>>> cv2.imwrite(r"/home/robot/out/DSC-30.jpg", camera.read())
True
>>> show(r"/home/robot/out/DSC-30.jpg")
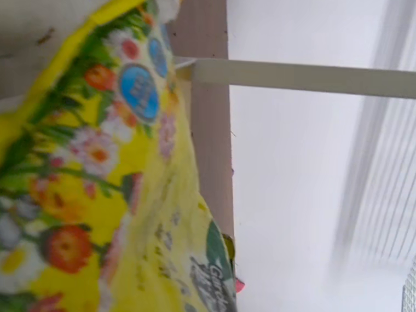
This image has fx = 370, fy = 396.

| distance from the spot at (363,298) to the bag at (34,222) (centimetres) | 71.4 |
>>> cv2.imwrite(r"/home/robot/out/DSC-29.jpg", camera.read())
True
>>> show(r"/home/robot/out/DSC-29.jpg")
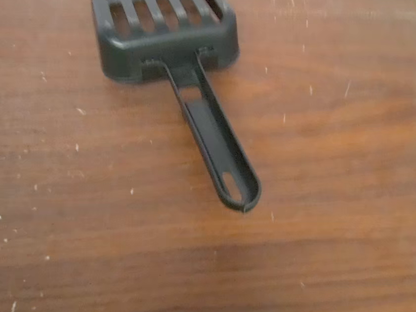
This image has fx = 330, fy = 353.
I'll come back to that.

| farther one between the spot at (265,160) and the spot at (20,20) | spot at (20,20) |
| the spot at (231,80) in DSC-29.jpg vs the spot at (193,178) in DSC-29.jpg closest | spot at (193,178) in DSC-29.jpg |
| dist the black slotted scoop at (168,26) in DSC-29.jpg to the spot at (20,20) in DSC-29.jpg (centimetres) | 13.4 |
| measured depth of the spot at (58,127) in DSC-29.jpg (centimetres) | 22.3 |
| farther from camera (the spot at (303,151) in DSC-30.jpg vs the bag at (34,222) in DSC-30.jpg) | spot at (303,151) in DSC-30.jpg |
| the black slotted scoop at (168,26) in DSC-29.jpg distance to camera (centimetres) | 23.2 |
